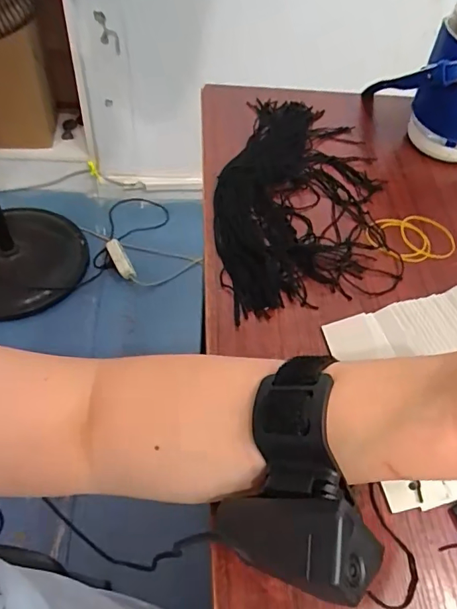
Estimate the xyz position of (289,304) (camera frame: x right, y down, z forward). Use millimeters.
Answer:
(44, 0, 349)

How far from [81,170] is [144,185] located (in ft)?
0.622

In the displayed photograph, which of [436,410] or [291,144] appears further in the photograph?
[291,144]

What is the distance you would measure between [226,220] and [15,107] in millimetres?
1035

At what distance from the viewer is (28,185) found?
58.15 inches

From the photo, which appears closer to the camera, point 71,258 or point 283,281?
point 283,281

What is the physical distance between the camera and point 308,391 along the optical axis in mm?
205

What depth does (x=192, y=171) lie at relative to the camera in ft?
4.513

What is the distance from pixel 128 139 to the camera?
1.298 meters

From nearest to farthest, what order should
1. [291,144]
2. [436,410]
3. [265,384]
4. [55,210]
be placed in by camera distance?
[436,410] → [265,384] → [291,144] → [55,210]

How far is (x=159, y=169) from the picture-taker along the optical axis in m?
1.382

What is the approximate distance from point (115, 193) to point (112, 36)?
0.482 meters

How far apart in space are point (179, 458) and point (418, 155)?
404 millimetres

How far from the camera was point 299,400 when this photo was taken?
204 mm

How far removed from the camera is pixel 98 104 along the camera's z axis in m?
1.222

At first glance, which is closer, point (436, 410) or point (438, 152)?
point (436, 410)

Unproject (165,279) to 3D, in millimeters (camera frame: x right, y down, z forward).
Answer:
(-165, -67, 1246)

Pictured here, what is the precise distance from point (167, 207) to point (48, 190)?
1.207ft

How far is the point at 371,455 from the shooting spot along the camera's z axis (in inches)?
7.86

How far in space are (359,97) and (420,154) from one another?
0.109 m

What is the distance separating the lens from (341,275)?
1.200 feet

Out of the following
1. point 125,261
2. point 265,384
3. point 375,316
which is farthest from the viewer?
point 125,261

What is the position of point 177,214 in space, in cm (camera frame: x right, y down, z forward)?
(-15.4, -27.3, 144.9)
